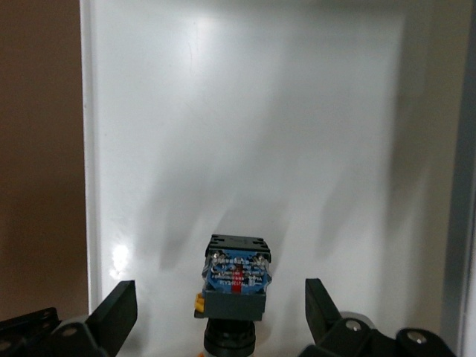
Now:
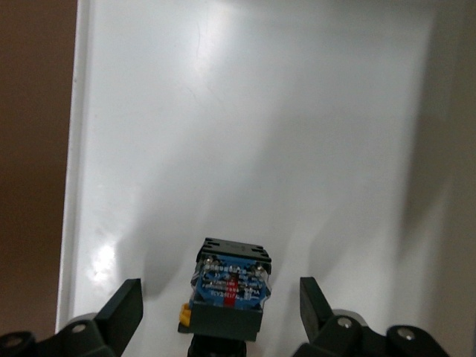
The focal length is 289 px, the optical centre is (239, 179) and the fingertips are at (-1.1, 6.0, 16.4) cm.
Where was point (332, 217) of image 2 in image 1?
[325, 203]
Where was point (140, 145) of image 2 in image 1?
[147, 157]
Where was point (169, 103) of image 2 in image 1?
[169, 117]
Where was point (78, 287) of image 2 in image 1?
[104, 286]
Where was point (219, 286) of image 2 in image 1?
[226, 276]
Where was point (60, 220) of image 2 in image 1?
[84, 229]
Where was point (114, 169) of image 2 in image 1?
[126, 180]
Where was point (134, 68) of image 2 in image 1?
[135, 89]
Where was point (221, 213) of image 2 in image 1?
[223, 211]
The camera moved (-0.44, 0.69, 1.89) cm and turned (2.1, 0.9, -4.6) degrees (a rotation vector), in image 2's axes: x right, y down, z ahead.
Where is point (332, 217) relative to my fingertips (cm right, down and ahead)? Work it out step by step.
Same point in image 1: (325, 203)
Lens distortion: small, but the shift is too small to rely on once the turn is undone
Estimated depth: about 16.4 cm
Right of the camera = (x - centre x) * depth / focal length = (332 - 239) * 16.4 / 289 = 5.3 cm
Down from the camera = (y - centre y) * depth / focal length = (217 - 179) * 16.4 / 289 = 2.2 cm
From the fingertips = (right, down, depth) - fingertips = (5.3, 2.2, 16.4) - (-1.1, 6.0, 16.4) = (6.4, -3.8, 0.0) cm
If I closed now, would that point be between the fingertips? no
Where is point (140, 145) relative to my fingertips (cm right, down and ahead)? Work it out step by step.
Same point in image 1: (147, 157)
Lens distortion: small
With the camera's turn undone = (147, 157) rotated by (-2.1, -0.9, 4.6) degrees = (144, 160)
Disparity in y = 160 - 145 = 15 px
Pixels from centre = 160 - 179 = -19 px
Depth = (focal length * move down - pixels from centre * move ahead) / disparity = (289 * 0.69 - (-19) * 1.89) / 15 = (199.41 - (-35.91)) / 15 = 235.32 / 15 = 15.7 cm
Right of the camera = (x - centre x) * depth / focal length = (140 - 239) * 15.7 / 289 = -5.4 cm
Down from the camera = (y - centre y) * depth / focal length = (145 - 179) * 15.7 / 289 = -1.8 cm
From the fingertips = (right, down, depth) - fingertips = (-5.4, -1.8, 15.7) - (-1.1, 6.0, 16.4) = (-4.3, -7.8, -0.7) cm
If I closed now, would that point be between the fingertips? no
